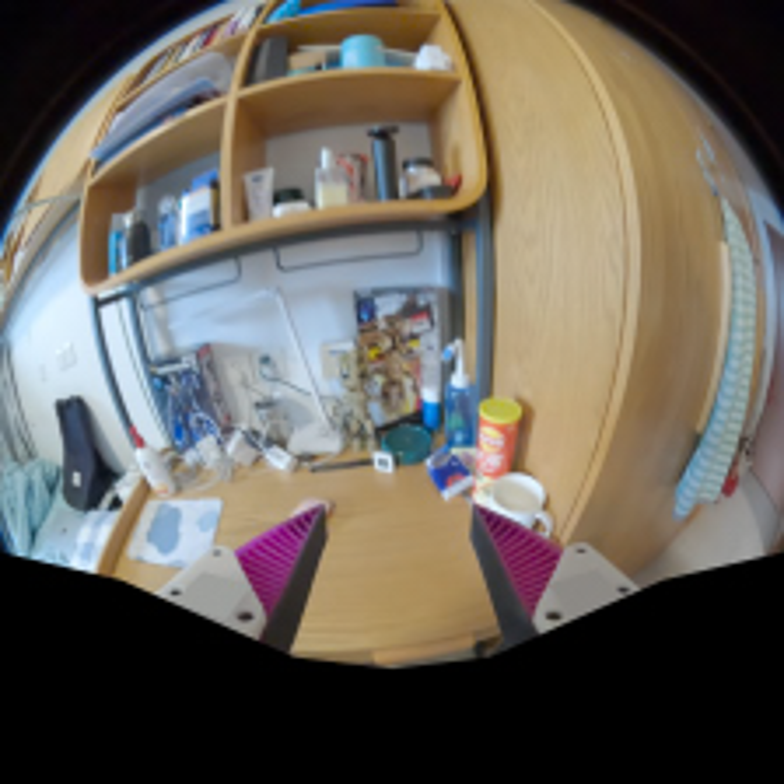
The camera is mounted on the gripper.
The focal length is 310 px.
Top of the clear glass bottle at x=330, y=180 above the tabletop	66 cm
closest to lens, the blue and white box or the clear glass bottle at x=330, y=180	The clear glass bottle
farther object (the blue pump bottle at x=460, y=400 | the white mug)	The blue pump bottle
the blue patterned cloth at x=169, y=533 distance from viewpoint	50 cm
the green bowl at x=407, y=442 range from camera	77 cm
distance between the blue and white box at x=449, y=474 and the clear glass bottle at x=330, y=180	61 cm
